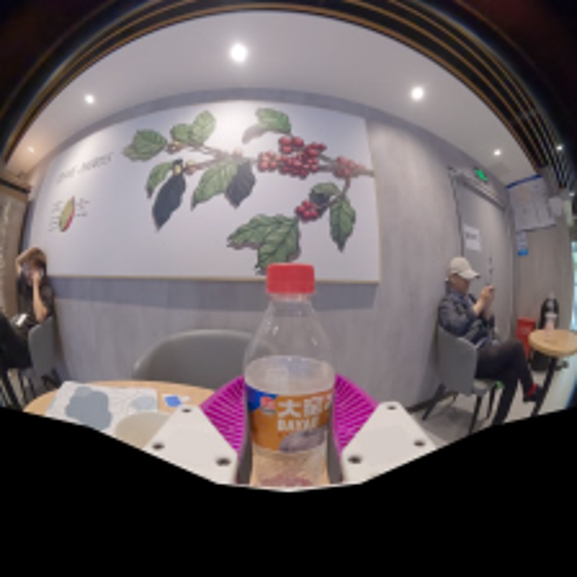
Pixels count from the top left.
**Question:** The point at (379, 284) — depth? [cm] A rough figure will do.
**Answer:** about 130 centimeters

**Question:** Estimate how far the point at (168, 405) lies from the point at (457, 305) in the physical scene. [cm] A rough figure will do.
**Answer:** about 166 centimeters

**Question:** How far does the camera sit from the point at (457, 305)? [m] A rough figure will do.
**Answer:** about 1.23 meters

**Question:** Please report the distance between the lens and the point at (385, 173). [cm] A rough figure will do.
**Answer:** about 130 centimeters

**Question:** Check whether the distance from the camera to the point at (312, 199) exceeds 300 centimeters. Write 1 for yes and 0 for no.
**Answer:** 0

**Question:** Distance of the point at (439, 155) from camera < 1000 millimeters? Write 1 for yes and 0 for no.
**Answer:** 0

